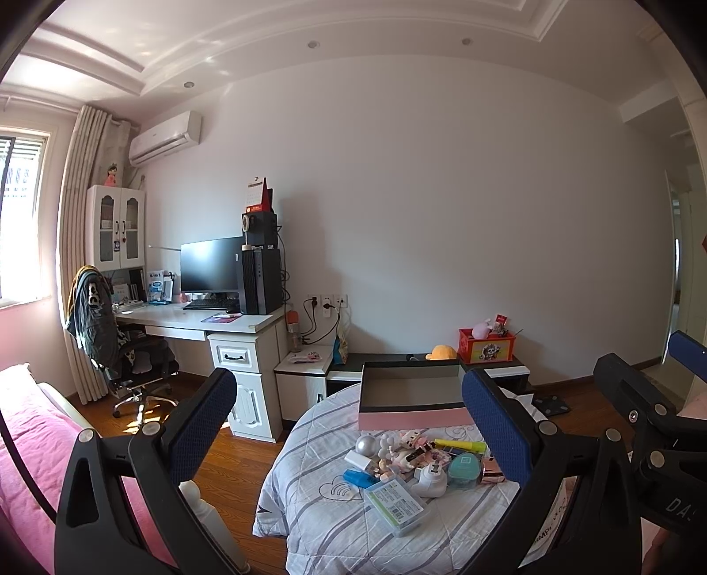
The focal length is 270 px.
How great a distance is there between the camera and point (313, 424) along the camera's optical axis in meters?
0.533

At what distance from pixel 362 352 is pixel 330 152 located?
4.444 ft

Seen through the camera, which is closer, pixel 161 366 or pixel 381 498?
pixel 381 498

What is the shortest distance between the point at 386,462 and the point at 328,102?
2043 millimetres

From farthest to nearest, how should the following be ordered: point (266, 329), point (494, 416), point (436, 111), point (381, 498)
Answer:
point (436, 111)
point (266, 329)
point (381, 498)
point (494, 416)

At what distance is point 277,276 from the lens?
5.376ft

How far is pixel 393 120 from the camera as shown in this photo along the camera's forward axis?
1566mm

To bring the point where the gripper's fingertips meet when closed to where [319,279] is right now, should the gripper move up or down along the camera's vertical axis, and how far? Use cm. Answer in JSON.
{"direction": "up", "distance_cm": 10.7}

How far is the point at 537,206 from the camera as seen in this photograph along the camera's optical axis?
149.2cm

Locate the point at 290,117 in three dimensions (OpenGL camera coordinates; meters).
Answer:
(-0.409, 1.251, -1.653)

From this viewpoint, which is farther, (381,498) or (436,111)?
(436,111)

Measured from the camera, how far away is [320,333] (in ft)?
5.815

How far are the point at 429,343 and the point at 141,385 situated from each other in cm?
196.5

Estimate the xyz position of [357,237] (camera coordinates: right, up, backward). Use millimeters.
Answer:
(67, 334, -1691)

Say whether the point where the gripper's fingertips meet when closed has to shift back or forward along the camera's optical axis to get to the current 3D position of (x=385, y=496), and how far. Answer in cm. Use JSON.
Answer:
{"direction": "forward", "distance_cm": 16.5}

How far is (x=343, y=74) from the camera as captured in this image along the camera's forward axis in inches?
61.16

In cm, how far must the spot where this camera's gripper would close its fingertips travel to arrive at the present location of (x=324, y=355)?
152.9

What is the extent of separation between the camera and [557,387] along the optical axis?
158.6cm

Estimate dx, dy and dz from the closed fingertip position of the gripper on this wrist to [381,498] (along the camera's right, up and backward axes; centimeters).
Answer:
(4.8, -25.2, -16.4)

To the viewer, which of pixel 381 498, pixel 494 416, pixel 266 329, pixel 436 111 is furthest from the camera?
pixel 436 111

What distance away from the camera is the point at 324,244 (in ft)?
5.652

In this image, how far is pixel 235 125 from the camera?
171.2cm

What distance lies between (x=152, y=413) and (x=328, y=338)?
4.852ft

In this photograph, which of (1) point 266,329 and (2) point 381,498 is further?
(1) point 266,329

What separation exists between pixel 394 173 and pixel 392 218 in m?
0.299

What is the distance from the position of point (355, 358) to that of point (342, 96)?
1816mm

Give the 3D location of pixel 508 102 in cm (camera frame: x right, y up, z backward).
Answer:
(121.6, 142.0, -140.8)
